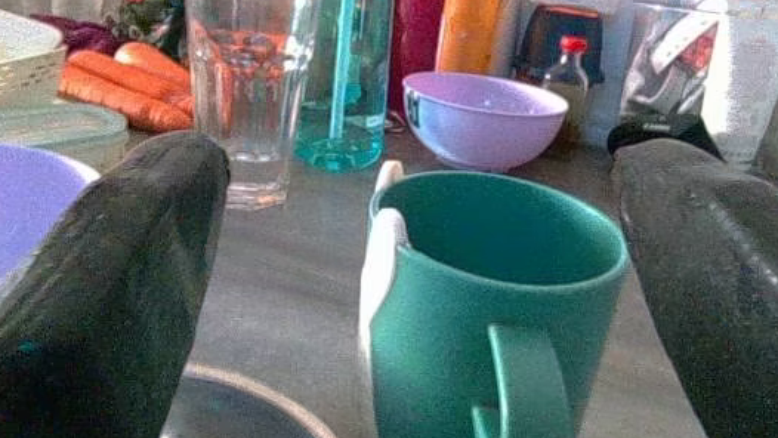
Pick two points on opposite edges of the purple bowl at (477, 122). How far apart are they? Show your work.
True size ≈ 12.2 cm
Endpoints: (406, 114), (557, 131)
Apparent size = sqrt((557 - 406)^2 + (131 - 114)^2) = 152 px
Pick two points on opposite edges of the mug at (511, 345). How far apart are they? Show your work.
True size ≈ 6.9 cm
Endpoints: (359, 326), (600, 356)
Apparent size = sqrt((600 - 359)^2 + (356 - 326)^2) = 243 px
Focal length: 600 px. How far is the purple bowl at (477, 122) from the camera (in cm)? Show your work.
Distance = focal length * true size / apparent size = 600 * 12.2 / 152 = 48.2 cm
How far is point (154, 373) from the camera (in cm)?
6.9
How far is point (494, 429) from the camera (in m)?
0.14
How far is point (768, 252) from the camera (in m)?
0.06
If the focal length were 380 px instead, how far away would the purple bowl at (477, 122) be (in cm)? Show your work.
Distance = focal length * true size / apparent size = 380 * 12.2 / 152 = 30.5 cm
